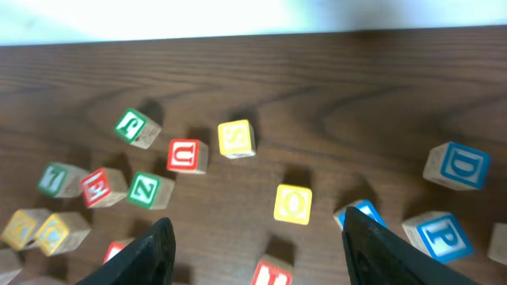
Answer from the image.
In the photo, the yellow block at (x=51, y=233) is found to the left of the gripper.
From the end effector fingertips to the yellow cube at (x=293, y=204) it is 5.2 in.
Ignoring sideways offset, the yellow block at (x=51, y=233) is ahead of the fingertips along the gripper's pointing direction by 4.7 in.
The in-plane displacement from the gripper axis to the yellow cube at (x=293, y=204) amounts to 1.4 in right and 2.7 in down.
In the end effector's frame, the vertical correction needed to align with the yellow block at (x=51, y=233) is 4.7 in down.
